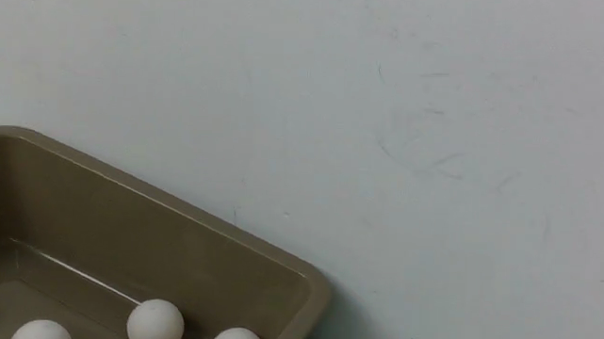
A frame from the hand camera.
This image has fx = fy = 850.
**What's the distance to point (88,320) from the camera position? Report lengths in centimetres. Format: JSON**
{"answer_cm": 63.2}

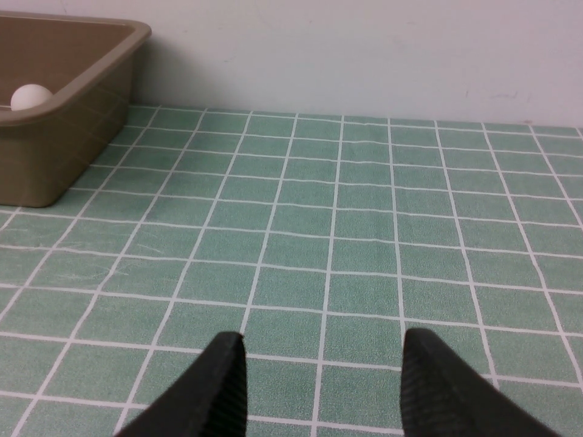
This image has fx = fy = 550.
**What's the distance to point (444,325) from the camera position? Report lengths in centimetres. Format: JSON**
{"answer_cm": 32.9}

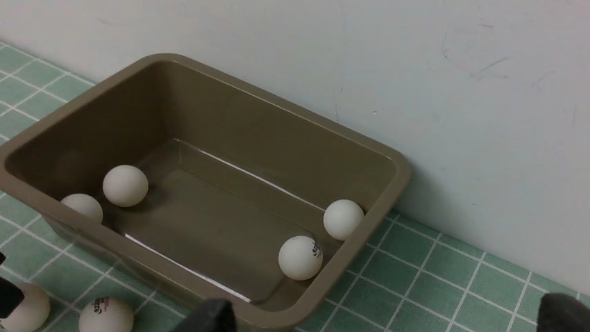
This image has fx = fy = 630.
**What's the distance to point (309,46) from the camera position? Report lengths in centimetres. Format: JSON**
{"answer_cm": 58.5}

